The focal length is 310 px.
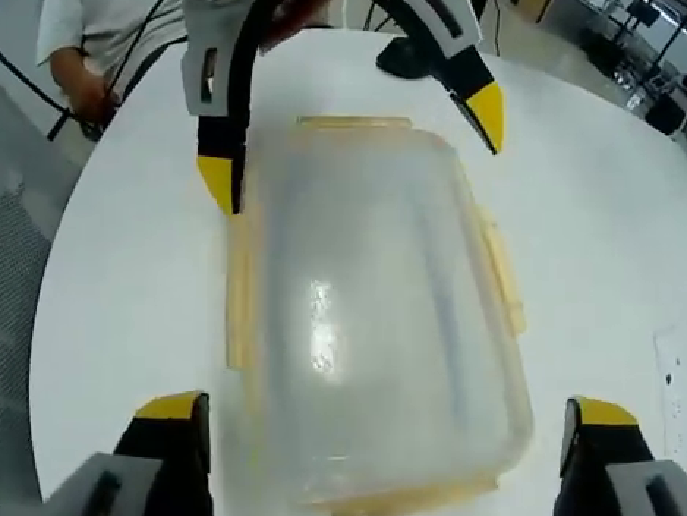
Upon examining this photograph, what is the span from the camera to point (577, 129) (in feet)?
0.991

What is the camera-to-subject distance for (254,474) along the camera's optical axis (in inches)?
5.39

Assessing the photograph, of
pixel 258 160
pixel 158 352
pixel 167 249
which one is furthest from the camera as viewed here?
pixel 258 160

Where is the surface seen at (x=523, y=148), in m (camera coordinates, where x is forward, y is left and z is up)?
(0.266, -0.185, 0.114)

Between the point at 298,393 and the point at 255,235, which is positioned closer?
the point at 298,393

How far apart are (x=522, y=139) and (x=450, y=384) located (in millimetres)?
267

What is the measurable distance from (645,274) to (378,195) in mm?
299

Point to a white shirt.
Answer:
[95,15]

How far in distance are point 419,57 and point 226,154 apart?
267mm

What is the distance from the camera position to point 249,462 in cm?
14.0

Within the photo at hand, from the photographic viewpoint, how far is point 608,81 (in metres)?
1.993

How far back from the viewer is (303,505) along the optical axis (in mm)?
124

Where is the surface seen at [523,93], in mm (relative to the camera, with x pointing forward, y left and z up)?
(322, -238, 226)

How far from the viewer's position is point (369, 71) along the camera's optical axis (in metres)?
0.303

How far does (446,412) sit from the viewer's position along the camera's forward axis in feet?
0.471

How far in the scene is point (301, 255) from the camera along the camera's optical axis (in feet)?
0.605

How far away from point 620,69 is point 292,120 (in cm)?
412.8

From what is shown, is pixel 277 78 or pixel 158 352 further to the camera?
pixel 277 78
